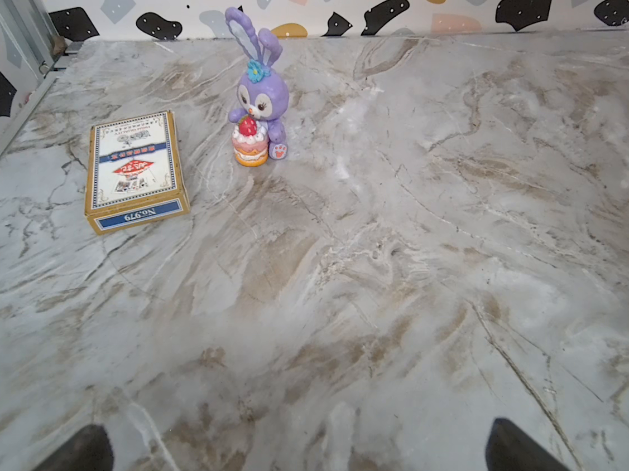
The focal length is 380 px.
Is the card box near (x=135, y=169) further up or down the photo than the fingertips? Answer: up
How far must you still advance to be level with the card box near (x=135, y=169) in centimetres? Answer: about 18 centimetres
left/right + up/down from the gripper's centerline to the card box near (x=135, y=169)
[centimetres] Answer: left by 11 centimetres, up by 1 centimetre
